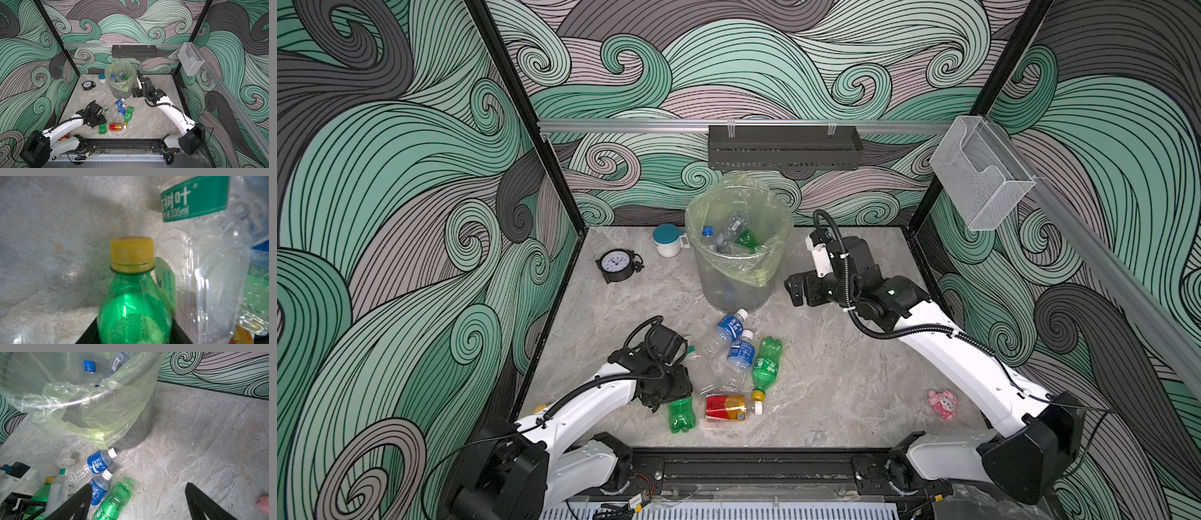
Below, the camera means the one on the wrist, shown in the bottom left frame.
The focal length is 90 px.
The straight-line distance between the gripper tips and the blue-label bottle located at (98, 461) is 239mm.
